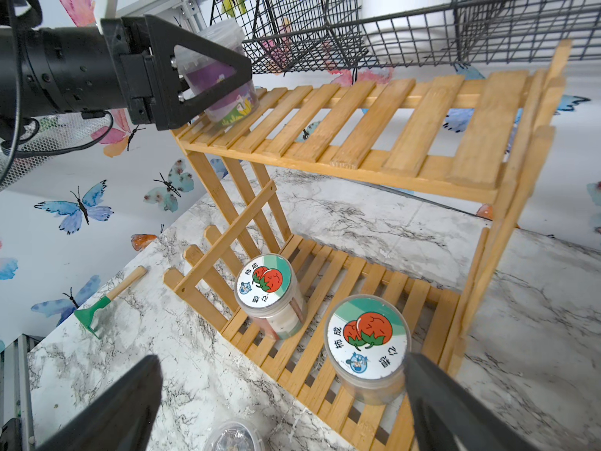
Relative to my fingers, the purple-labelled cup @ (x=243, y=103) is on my left.
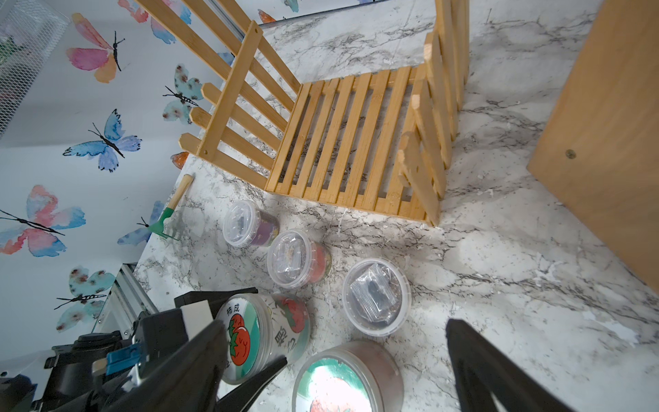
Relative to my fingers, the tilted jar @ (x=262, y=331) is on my left.
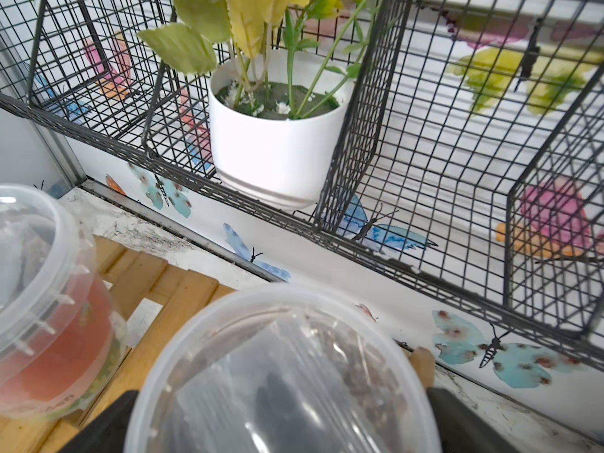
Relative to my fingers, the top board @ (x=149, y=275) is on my left.
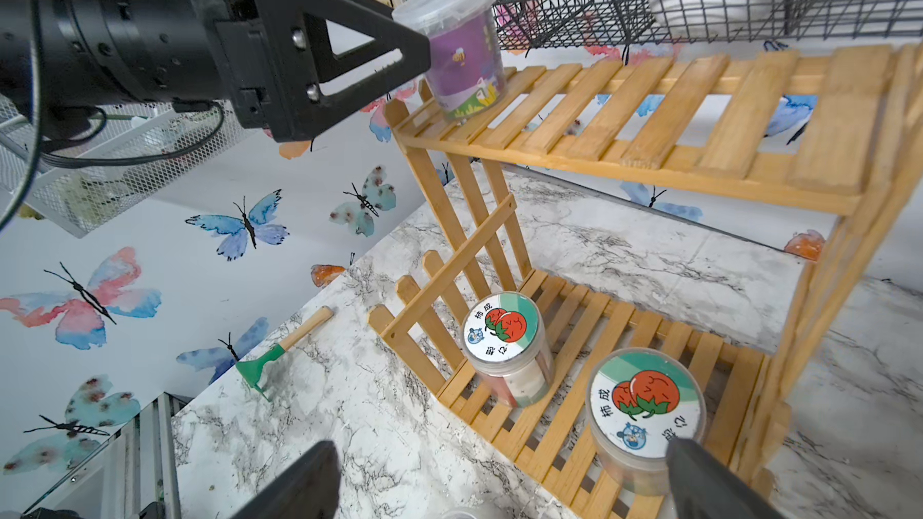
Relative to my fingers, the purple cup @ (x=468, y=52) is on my left.
